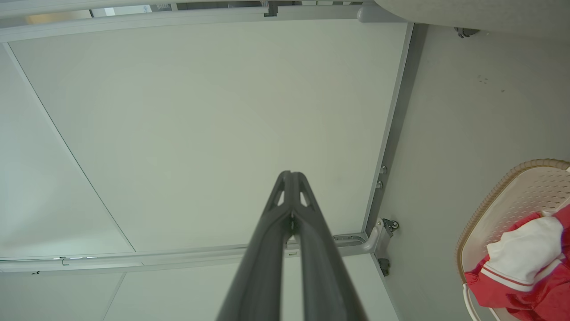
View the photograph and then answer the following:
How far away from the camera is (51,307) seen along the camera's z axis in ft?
2.787

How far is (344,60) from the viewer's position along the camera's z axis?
67.8 centimetres

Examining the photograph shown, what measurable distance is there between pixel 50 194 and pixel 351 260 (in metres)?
1.297

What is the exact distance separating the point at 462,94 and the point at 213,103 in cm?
71.8

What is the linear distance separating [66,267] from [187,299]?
66.7cm

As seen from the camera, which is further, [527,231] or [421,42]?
[421,42]

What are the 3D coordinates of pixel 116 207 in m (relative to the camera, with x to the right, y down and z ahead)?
(-0.720, 0.204, 0.914)

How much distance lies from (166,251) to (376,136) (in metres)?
1.117

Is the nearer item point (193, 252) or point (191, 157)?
point (191, 157)

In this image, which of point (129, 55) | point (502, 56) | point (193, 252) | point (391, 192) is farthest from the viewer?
point (193, 252)

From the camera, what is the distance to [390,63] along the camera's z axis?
690 millimetres

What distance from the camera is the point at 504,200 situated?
0.347m

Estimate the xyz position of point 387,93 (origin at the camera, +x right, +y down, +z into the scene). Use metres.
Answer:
(0.349, -0.224, 0.743)

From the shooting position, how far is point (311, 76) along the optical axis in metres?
0.698

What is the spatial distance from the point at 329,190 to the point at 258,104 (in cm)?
48.2

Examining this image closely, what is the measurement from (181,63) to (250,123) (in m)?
0.275

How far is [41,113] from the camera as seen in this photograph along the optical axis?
2.240 feet

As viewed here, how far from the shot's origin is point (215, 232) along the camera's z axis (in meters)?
1.040

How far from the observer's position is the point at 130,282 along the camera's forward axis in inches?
37.32

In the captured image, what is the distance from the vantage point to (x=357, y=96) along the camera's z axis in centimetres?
74.1

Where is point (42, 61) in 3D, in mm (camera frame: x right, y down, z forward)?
(-724, -292, 608)

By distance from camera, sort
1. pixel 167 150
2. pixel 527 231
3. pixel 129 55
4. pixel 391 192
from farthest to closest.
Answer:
1. pixel 391 192
2. pixel 167 150
3. pixel 129 55
4. pixel 527 231

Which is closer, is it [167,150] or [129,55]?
[129,55]
